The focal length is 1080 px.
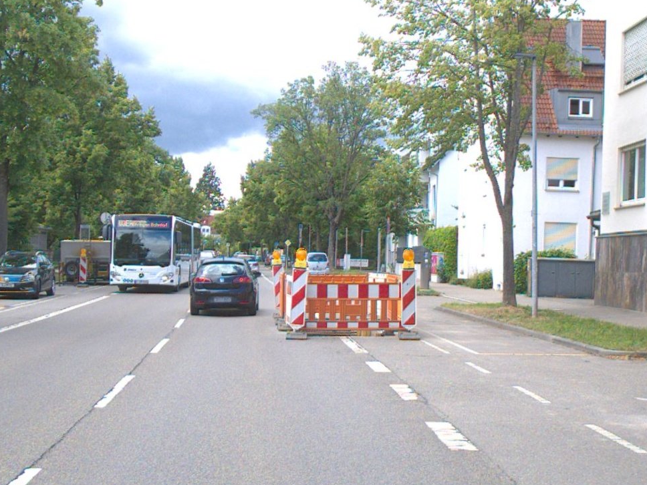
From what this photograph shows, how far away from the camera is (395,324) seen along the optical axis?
21045 millimetres

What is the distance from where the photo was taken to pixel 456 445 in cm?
893

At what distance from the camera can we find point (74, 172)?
58.7 m

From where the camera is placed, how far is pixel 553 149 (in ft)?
155

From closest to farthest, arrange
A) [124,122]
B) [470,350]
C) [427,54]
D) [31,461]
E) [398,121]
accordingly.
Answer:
[31,461] → [470,350] → [427,54] → [398,121] → [124,122]

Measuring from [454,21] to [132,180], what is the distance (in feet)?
125

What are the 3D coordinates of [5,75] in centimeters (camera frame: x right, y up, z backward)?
(-1280, 640, -4327)

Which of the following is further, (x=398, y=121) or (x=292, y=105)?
(x=292, y=105)

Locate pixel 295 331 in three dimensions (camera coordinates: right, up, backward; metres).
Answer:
(-0.58, -1.77, -22.61)

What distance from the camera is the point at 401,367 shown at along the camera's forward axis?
605 inches

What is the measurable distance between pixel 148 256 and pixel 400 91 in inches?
721

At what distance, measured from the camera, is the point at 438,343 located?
1984 cm

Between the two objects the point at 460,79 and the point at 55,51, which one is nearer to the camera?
the point at 460,79

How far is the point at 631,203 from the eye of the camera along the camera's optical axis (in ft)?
97.9

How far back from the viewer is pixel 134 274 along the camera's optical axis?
42251 millimetres

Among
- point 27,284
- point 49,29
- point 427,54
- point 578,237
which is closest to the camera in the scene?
point 427,54

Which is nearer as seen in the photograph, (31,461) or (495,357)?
(31,461)

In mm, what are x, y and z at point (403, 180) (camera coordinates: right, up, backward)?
(3712, 2779, -50315)

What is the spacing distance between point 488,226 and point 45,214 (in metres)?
24.9

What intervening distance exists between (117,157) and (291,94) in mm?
21876

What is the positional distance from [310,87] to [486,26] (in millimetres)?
49574

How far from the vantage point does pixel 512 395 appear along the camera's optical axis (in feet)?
40.4

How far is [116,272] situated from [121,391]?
1555 inches
